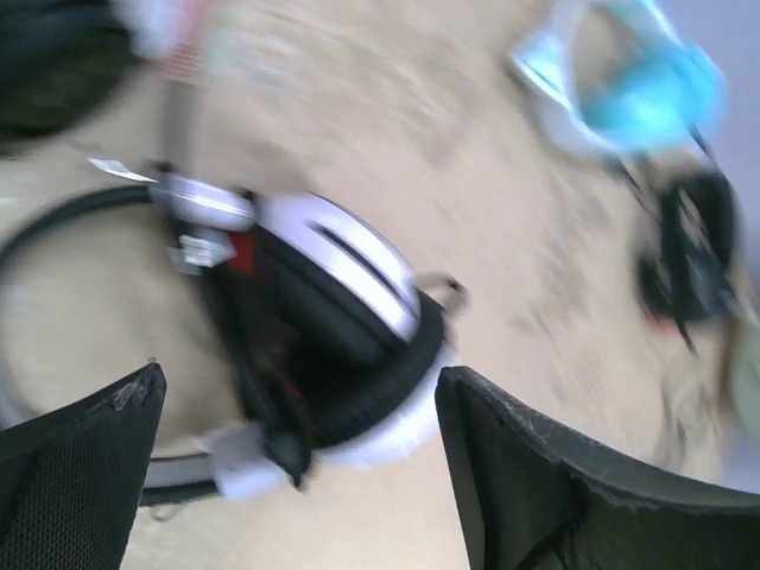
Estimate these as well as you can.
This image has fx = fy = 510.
With 10 centimeters more along my pointing direction, would I still be short of the white-and-black headset near (298, 272)?
No.
